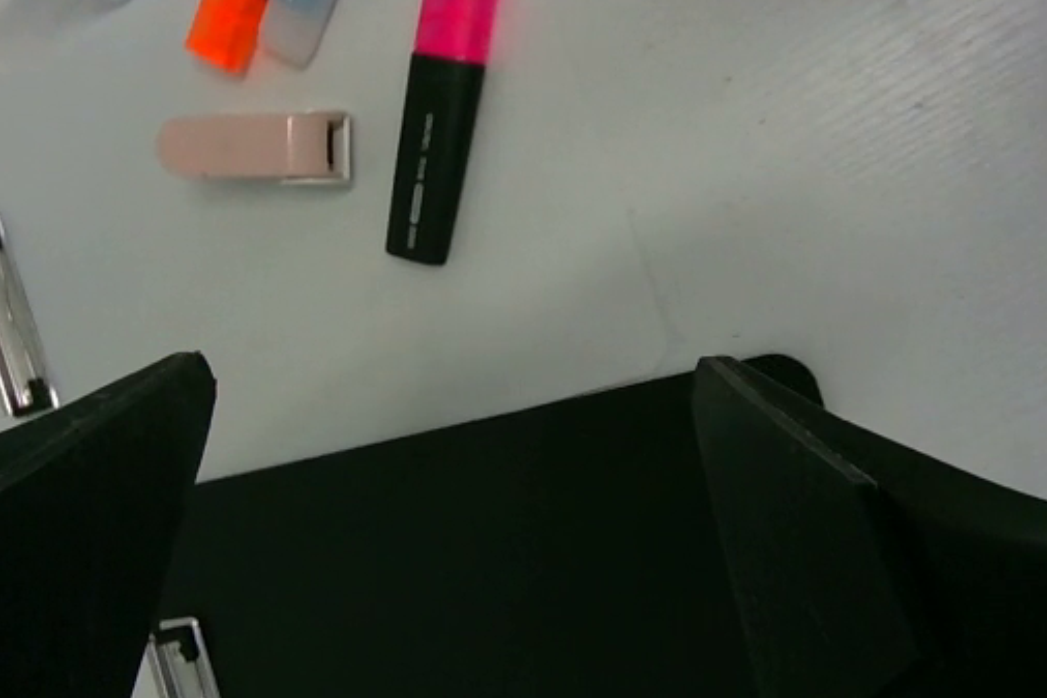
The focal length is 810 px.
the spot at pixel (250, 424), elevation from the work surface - 0.000 metres.
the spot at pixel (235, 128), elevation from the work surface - 0.035 metres.
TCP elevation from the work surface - 0.138 metres.
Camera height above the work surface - 0.273 metres.
